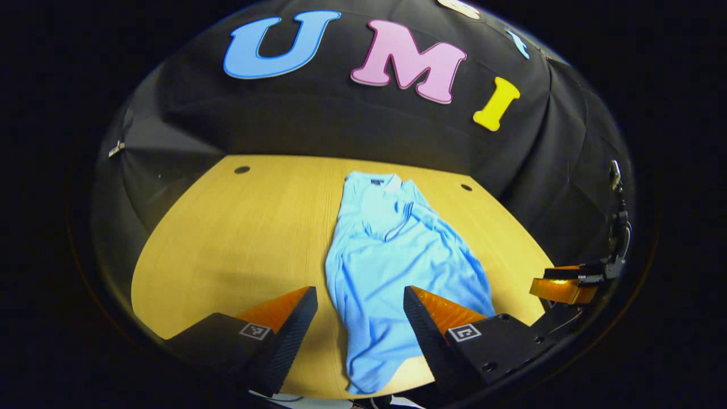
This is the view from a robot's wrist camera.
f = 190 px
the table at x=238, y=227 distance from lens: 29.2 cm
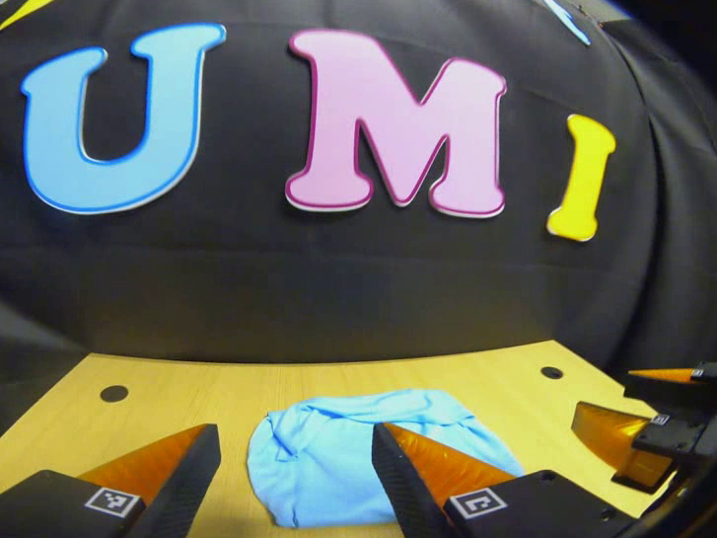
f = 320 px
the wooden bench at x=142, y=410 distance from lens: 34.7 cm
